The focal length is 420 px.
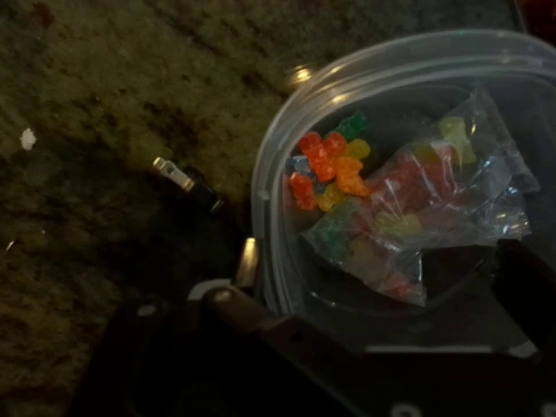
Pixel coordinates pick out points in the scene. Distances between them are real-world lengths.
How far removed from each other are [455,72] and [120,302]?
0.752 feet

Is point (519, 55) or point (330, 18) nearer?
point (519, 55)

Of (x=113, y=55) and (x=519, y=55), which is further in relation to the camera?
(x=113, y=55)

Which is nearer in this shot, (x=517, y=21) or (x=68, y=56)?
(x=68, y=56)

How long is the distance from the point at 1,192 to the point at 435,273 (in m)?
0.258

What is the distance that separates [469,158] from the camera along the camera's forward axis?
0.709 feet

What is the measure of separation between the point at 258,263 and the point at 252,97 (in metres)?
0.126

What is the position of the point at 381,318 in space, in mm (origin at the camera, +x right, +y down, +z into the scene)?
(64, 67, 258)

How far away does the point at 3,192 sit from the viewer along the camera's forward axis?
0.780 ft

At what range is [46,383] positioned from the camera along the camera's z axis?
0.287m

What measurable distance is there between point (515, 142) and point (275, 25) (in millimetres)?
136

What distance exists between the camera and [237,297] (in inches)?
4.55

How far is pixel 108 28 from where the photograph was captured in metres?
0.216

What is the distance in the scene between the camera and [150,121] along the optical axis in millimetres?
234

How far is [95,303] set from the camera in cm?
27.0

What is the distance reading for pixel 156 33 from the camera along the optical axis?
219mm

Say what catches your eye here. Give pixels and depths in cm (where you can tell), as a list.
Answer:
- clear bowl (461,50)
- orange sweet (350,176): 23.4 cm

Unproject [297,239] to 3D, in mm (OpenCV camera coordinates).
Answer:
(12, 19, 254)
